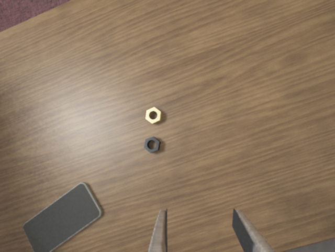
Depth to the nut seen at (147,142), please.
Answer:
14 inches.
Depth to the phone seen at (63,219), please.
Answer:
14 inches.
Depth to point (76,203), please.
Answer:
14 inches.
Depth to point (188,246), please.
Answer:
13 inches.
